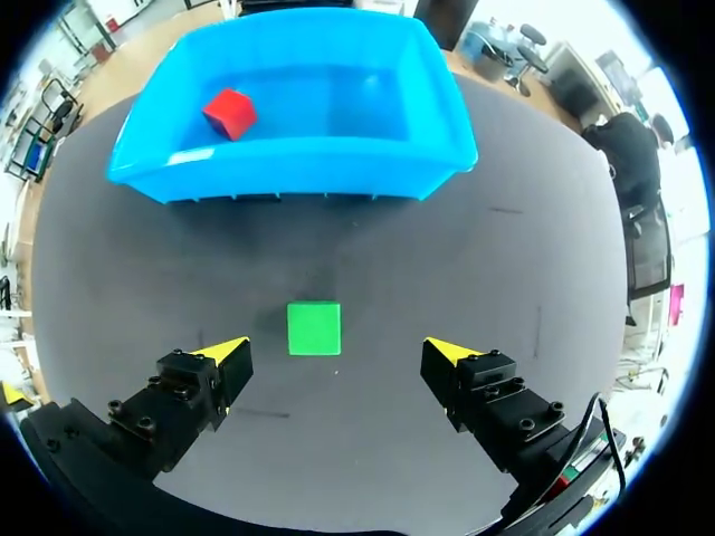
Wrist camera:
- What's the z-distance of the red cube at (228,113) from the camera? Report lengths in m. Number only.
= 0.137
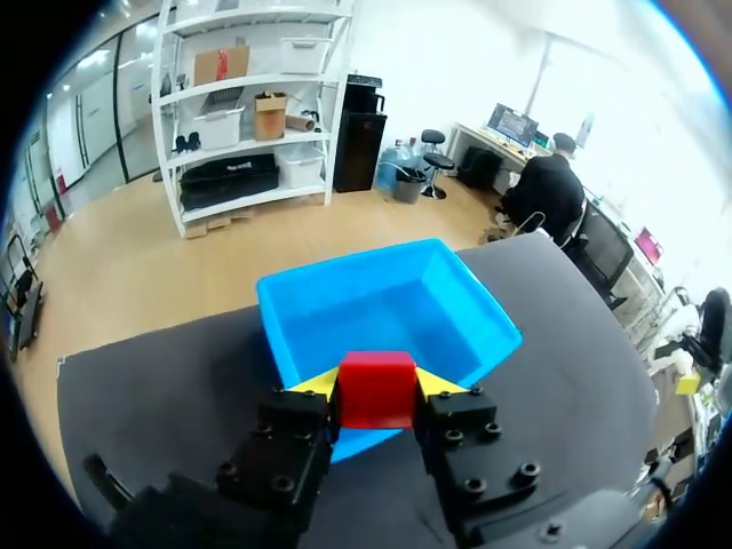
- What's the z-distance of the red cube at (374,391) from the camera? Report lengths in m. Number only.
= 0.097
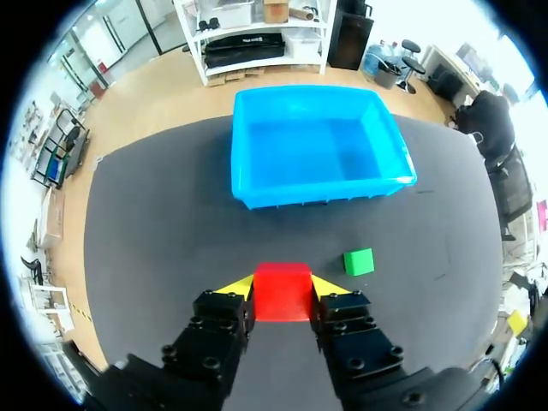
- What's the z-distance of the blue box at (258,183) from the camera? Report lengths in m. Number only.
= 0.249
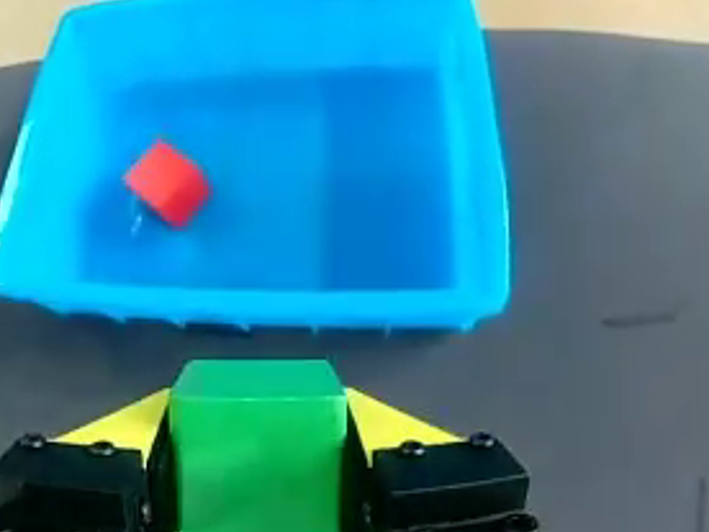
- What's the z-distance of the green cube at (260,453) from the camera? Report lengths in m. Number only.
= 0.092
